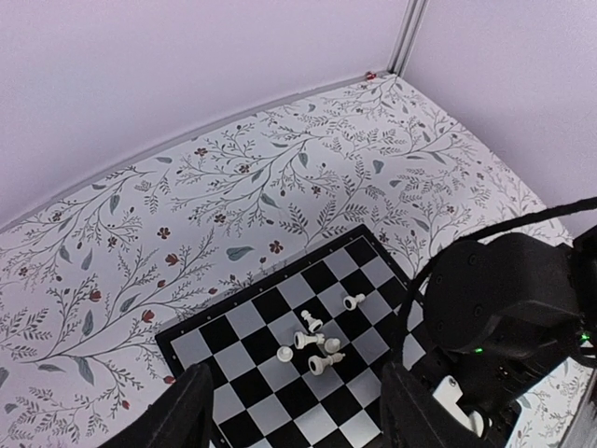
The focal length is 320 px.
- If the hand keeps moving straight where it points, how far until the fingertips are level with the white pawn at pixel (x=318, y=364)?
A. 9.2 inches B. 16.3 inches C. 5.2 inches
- C
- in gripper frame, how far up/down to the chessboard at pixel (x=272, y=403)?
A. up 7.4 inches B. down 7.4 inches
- B
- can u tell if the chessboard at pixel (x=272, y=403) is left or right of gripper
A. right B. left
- B
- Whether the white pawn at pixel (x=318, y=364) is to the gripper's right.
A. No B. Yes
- B
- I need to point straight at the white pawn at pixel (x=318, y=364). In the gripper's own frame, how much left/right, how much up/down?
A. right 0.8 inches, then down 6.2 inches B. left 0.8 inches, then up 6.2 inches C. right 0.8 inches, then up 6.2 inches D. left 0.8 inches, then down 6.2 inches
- A
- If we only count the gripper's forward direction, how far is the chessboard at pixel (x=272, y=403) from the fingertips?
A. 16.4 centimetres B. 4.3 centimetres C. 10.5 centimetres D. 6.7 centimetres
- C
